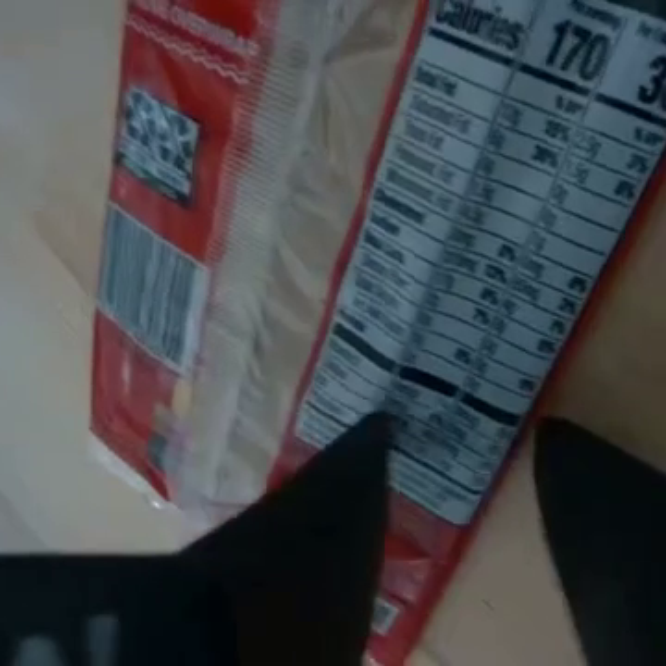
How far do I need to slide sideways to line up with the barcode strip located at (152, 278)? Round it. Use a full sentence.
Answer:
The TCP must translate sideways to align with the barcode strip located at (152, 278), by 6 cm left.
distance from camera to the barcode strip located at (152, 278)? Round it. Use a full sentence.
Answer:
In this image, the depth of the barcode strip located at (152, 278) is roughly 11 cm.
